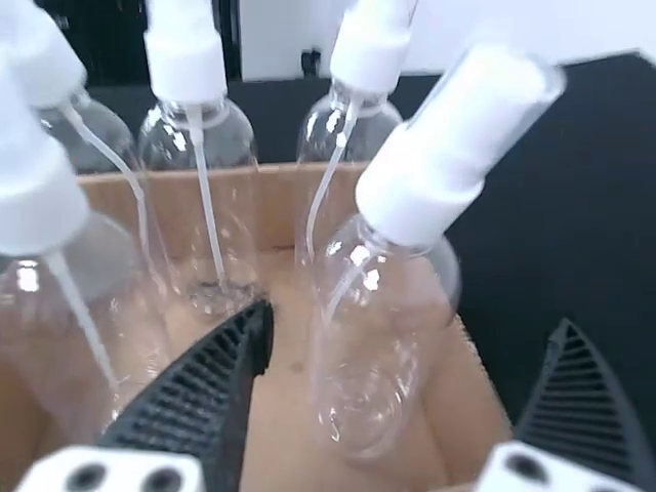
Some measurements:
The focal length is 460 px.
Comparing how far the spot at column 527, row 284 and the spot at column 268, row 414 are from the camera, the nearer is the spot at column 268, row 414.
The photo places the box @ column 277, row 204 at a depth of 22.7cm.
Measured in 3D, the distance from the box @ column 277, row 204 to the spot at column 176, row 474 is 16.3cm.
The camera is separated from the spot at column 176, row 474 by 7.3cm.
